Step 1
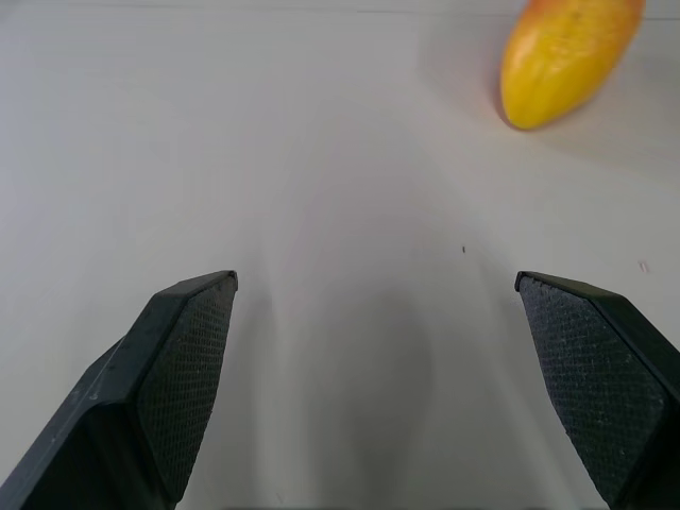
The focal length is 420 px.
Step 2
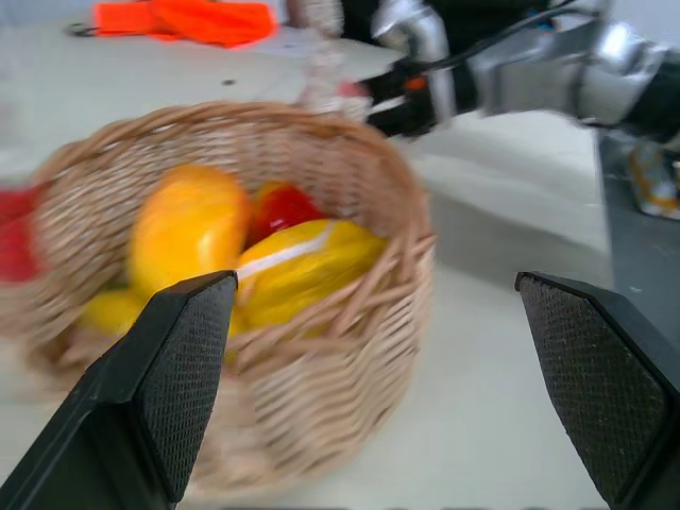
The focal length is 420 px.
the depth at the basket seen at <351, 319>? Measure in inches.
5.6 inches
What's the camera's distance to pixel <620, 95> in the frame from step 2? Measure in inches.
11.1 inches
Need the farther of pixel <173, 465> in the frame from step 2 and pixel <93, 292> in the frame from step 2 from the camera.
Pixel <93, 292> in the frame from step 2
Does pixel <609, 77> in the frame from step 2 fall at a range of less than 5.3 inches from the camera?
No
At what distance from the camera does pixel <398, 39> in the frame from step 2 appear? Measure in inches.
12.5 inches
